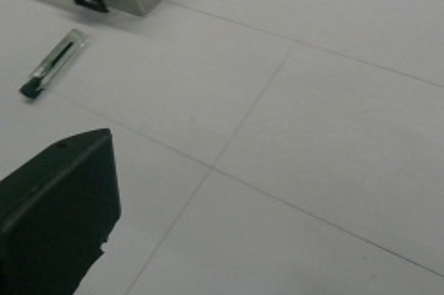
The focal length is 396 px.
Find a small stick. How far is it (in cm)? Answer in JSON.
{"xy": [54, 64], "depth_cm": 23.8}
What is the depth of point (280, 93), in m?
0.22
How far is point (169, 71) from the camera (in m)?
0.23
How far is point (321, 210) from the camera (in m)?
0.18
